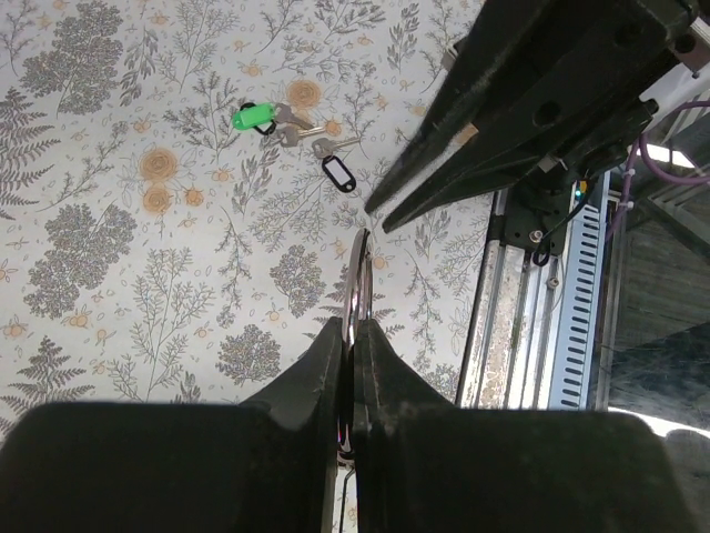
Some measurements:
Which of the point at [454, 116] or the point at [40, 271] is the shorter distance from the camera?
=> The point at [454, 116].
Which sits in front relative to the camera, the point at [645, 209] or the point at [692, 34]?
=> The point at [692, 34].
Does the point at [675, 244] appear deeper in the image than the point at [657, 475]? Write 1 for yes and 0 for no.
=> 1
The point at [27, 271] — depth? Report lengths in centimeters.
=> 42.5 cm.
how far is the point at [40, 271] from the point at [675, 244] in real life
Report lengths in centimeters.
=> 120.8 cm.
